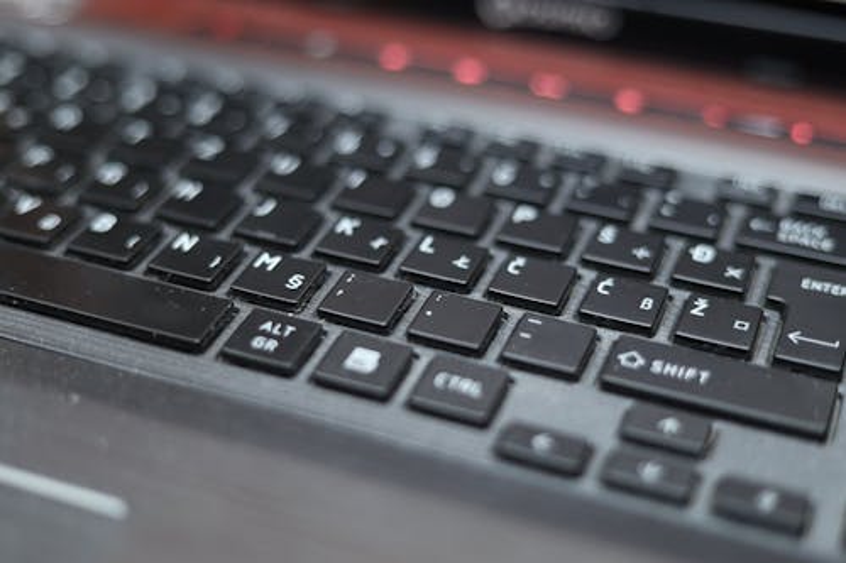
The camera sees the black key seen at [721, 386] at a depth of 28.8 cm.
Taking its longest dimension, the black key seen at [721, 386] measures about 4.2 cm.
